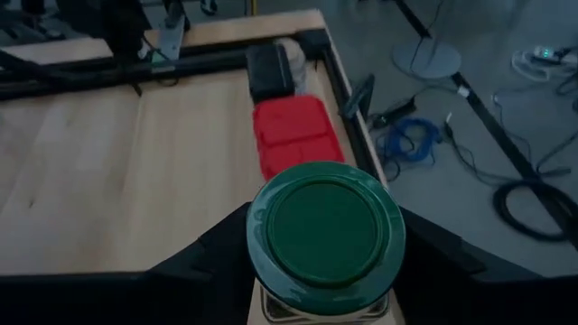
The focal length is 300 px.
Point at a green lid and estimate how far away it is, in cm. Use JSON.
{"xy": [326, 298], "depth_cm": 7.0}
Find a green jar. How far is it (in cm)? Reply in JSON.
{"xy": [326, 225], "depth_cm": 7.7}
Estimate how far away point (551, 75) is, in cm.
163.0
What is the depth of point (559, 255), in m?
1.08
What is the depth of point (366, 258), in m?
0.07
